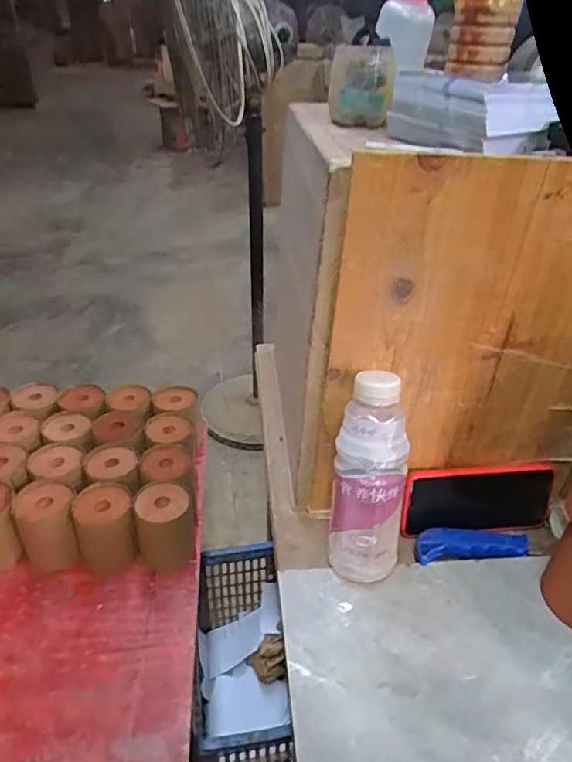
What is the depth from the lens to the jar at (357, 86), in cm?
49.9
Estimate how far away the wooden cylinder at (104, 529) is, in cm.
77.4
